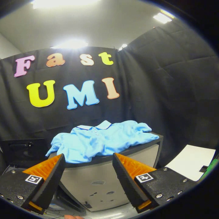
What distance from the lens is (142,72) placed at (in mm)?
1076

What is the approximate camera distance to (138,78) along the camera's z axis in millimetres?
1131

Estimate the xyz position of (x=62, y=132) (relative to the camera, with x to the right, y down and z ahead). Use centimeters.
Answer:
(-46.8, 26.4, 90.1)

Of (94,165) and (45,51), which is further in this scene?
(45,51)

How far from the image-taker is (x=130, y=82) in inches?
47.98

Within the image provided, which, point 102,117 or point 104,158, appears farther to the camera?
point 102,117

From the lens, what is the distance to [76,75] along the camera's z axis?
1031mm

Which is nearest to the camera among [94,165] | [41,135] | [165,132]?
[94,165]

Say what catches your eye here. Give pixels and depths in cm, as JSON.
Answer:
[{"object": "light blue polo shirt", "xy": [99, 141], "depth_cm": 27.3}, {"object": "washing machine", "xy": [105, 179], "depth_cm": 23.5}]

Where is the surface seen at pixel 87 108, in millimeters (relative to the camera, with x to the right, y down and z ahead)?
(-229, -6, 1038)

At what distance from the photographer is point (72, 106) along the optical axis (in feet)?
3.229

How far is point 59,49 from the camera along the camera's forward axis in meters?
0.967

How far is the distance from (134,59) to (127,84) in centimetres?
41.3

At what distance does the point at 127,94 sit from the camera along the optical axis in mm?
1244

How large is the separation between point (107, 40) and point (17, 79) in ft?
8.265

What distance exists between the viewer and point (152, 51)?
0.896m

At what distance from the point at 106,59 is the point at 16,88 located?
1.206 m

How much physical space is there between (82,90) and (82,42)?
82.40 inches
